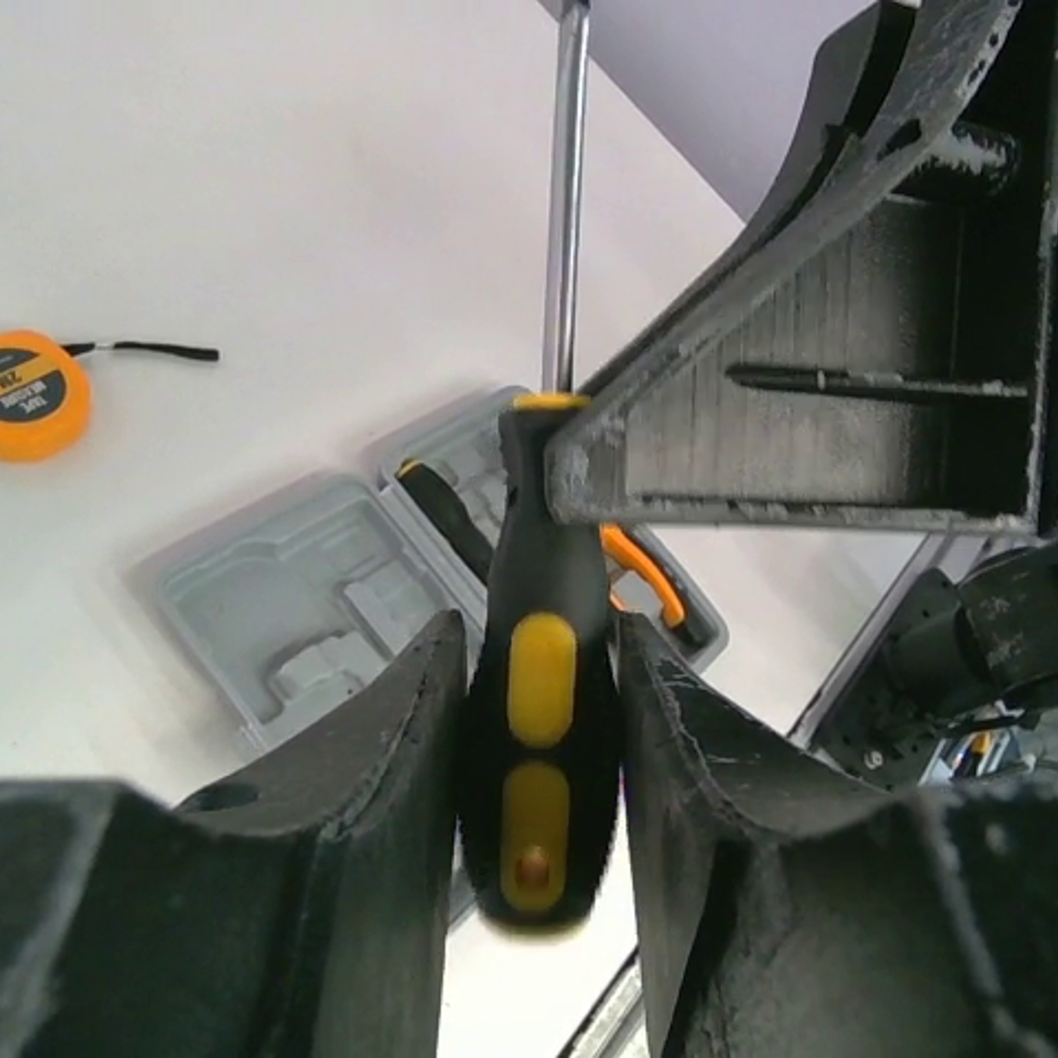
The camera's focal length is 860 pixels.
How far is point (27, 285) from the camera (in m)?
0.431
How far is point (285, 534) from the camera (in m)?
0.414
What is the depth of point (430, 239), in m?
0.575
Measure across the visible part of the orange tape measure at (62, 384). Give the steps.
Actual size ~ 5.1 cm
Endpoints: (62, 344), (62, 448)
Size in the image = 448 - 344 = 104 px
